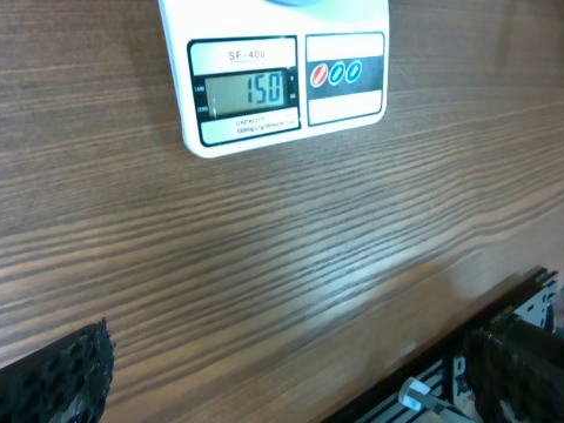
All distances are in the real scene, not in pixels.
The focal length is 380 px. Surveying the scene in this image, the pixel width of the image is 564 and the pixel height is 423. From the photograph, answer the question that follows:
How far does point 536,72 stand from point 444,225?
0.686 feet

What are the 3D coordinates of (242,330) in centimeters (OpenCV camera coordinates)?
(-2.7, 8.3, 26.7)

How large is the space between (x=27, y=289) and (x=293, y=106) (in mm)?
174

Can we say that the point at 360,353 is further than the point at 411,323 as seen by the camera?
No

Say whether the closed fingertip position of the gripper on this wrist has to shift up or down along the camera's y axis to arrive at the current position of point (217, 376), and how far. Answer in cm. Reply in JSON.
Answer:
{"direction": "down", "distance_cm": 8.0}

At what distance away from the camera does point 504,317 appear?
427 millimetres

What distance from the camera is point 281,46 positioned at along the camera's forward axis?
0.712ft

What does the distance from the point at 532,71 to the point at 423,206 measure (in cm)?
21.4

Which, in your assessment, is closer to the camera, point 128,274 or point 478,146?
point 128,274

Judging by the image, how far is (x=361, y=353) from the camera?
0.341 meters

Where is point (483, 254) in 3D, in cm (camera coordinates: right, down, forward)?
(22.8, 4.9, 42.0)

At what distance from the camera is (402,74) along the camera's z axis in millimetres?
300

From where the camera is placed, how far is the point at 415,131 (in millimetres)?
321

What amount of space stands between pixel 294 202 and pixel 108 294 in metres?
0.129

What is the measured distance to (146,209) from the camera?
21.7 centimetres

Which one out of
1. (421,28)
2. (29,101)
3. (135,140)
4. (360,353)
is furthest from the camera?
(360,353)

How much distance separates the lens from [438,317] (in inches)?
15.64

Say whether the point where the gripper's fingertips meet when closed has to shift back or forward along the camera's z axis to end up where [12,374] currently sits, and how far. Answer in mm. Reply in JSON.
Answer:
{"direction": "back", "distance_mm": 28}

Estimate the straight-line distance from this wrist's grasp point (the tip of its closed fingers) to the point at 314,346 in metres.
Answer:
0.227

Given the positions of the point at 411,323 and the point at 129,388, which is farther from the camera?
the point at 411,323

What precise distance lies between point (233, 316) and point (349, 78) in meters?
0.178

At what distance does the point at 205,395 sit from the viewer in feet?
0.859

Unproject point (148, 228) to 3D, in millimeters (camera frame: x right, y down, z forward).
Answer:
(-76, 10, 220)

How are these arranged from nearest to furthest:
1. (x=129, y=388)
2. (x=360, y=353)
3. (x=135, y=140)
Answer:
1. (x=135, y=140)
2. (x=129, y=388)
3. (x=360, y=353)

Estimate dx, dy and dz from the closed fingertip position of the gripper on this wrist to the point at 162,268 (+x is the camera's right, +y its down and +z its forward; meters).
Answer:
(-0.074, 0.000, 0.134)

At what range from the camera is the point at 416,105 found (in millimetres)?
315

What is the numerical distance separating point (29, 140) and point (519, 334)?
1.509 feet
